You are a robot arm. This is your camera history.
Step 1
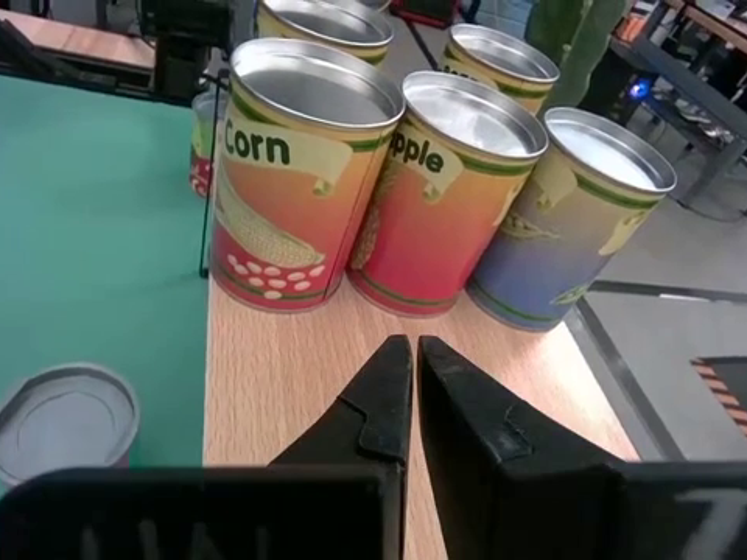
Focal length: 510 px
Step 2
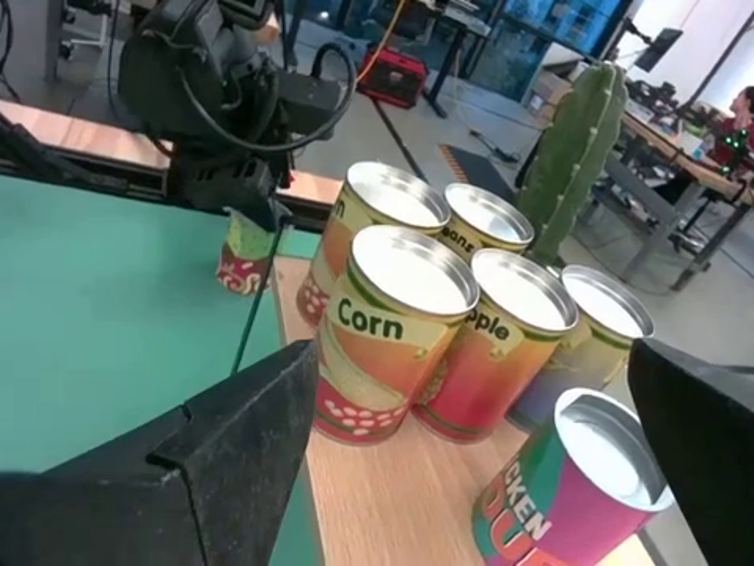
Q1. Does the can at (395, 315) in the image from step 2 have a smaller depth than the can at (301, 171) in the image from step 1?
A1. nope

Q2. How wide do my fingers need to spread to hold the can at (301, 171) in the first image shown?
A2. 6.5cm

